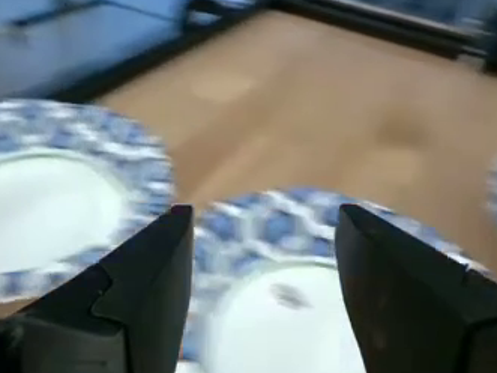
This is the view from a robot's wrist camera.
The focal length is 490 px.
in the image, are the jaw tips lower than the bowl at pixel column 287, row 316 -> No.
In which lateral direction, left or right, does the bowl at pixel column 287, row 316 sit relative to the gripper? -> From what I can see, right.
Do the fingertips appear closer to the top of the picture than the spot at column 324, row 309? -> Yes.
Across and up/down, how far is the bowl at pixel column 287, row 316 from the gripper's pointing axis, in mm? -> It's 25 mm right and 128 mm down in the gripper's frame.
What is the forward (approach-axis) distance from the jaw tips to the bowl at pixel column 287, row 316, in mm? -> Approx. 125 mm.
